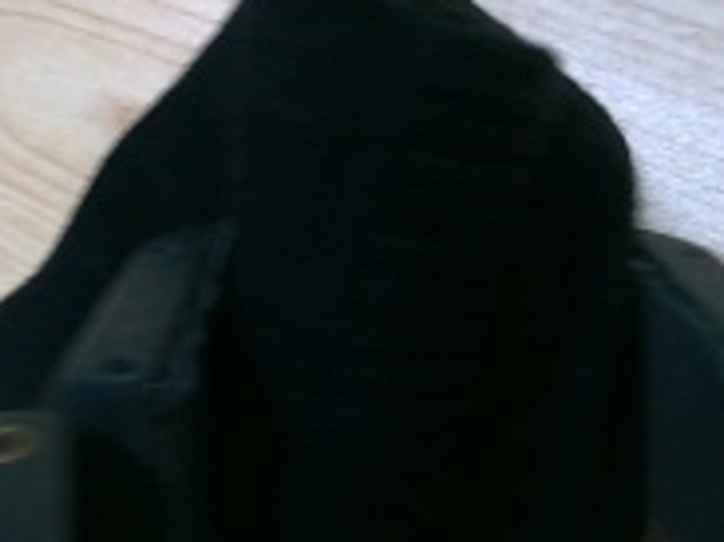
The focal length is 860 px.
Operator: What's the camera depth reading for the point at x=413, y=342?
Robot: 77 millimetres
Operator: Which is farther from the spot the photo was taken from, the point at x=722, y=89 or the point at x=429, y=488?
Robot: The point at x=722, y=89
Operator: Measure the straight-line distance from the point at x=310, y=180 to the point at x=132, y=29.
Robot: 86 millimetres
